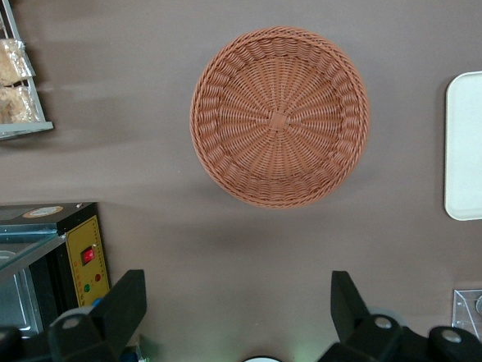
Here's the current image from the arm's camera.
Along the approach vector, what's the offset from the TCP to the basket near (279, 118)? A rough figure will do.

approx. 0.41 m

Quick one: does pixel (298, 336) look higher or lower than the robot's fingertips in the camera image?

lower

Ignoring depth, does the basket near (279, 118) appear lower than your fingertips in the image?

no

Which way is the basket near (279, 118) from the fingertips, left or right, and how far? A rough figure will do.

0.04 m to the right

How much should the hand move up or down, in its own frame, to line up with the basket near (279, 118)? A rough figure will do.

0.08 m up

